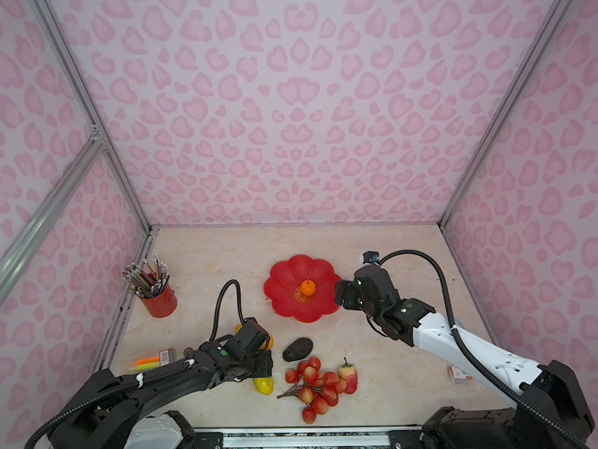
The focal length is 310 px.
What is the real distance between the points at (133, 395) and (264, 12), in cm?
86.7
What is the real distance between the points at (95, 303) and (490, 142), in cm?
131.9
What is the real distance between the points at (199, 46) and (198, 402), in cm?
93.1
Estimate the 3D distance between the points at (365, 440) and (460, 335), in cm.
41.9
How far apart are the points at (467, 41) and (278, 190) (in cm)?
67.4
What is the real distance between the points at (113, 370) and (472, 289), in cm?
118.4
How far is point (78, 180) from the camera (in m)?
0.81
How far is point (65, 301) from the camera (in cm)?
83.1
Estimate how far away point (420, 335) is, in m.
0.56
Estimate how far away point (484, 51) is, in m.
0.81
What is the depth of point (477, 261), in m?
1.09
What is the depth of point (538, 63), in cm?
79.7
